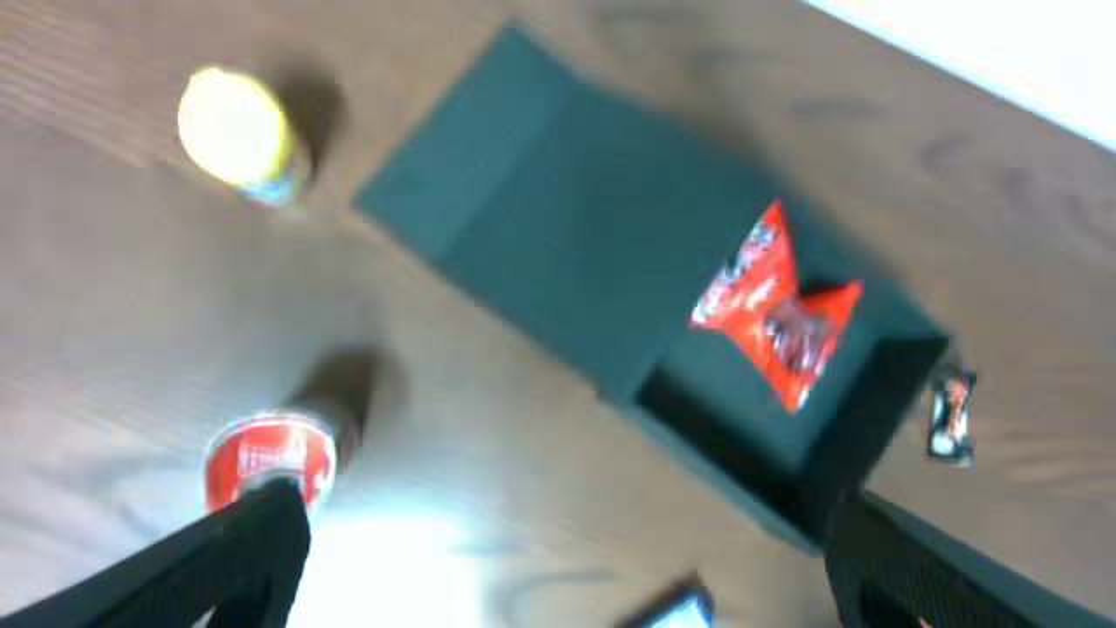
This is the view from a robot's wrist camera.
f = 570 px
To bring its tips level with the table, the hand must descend 351mm.
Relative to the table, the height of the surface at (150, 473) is 0mm.
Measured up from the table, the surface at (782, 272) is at 57mm.
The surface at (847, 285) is 50mm above the table.
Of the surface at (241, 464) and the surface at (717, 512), the surface at (717, 512) is lower.
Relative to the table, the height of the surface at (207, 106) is 113mm.
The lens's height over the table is 446mm.
